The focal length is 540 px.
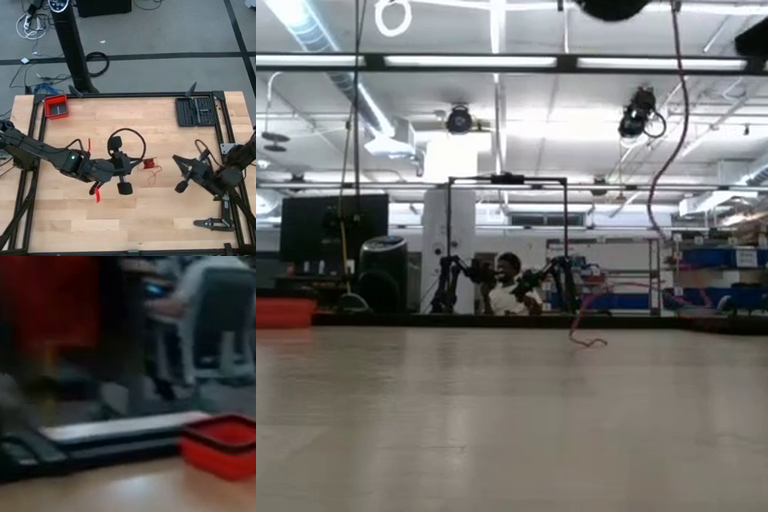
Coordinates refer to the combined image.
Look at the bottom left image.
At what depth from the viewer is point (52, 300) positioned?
17.3 cm

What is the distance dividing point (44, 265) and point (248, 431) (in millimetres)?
619

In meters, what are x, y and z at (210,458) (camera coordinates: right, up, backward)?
(0.104, -0.095, -0.695)

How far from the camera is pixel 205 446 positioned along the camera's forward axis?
0.700m

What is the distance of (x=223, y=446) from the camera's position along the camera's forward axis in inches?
26.40

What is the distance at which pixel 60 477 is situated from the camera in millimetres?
695

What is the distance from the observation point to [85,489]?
66.2 centimetres

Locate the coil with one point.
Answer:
[18, 259]

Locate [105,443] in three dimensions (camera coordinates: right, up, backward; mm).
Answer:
(-28, -81, -773)

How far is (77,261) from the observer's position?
0.571 feet

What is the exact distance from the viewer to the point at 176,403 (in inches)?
129.07

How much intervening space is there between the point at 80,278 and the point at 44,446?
56.3 cm

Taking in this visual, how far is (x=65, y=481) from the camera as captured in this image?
68.5 cm
